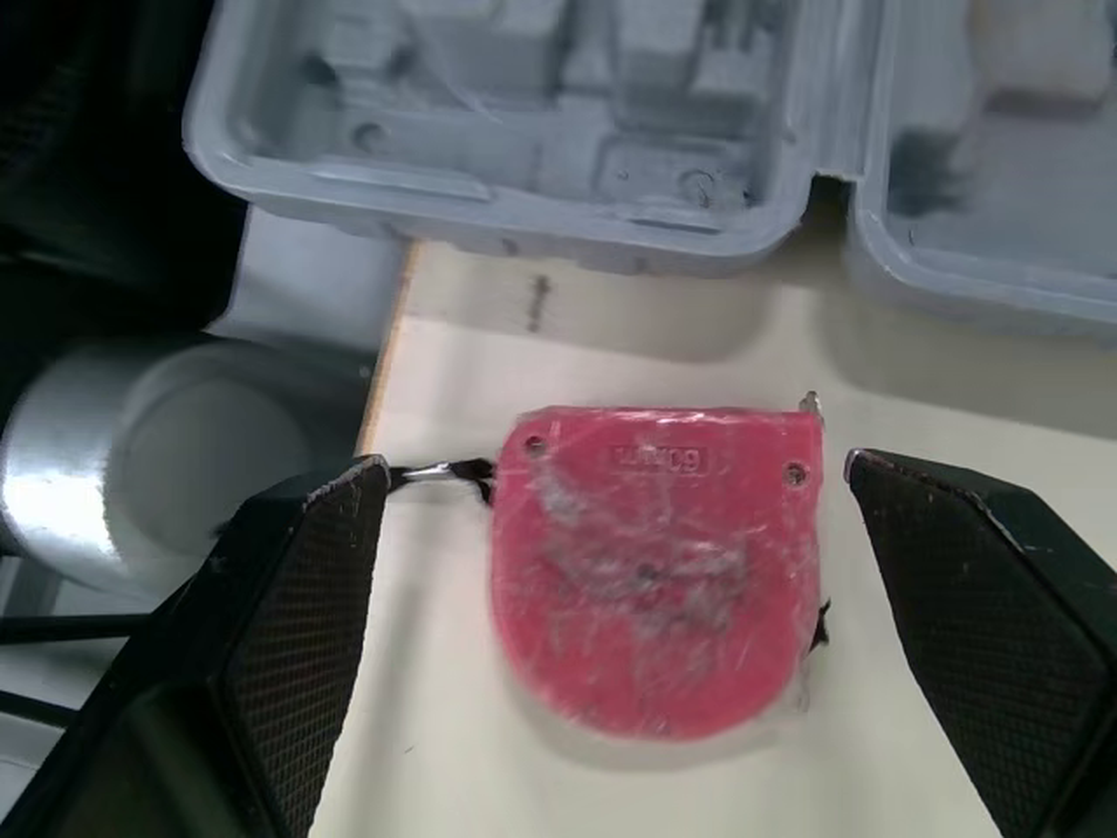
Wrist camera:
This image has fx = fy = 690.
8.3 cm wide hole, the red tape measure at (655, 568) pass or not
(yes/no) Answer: yes
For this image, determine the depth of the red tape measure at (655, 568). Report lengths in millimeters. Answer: 116 mm
